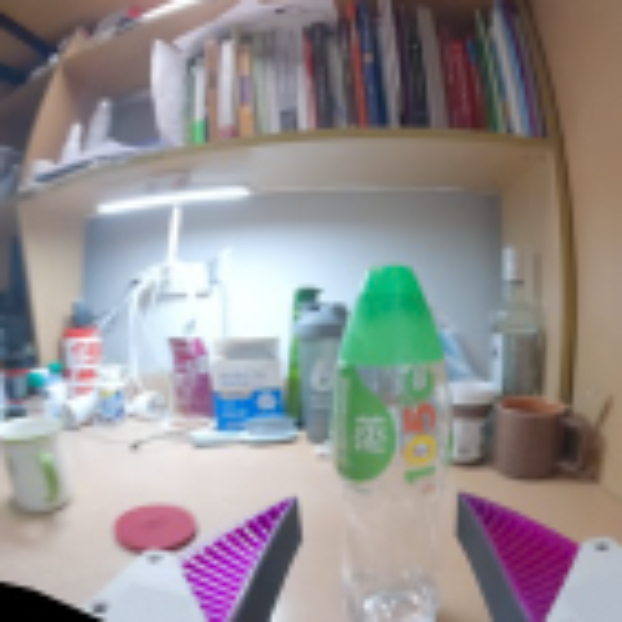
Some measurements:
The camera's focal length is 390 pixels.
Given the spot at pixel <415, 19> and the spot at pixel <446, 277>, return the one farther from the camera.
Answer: The spot at pixel <446, 277>
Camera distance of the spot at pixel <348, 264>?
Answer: 85.4 centimetres
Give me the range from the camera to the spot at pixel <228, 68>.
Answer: 54.5 centimetres
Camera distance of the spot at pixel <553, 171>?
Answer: 46.0 centimetres
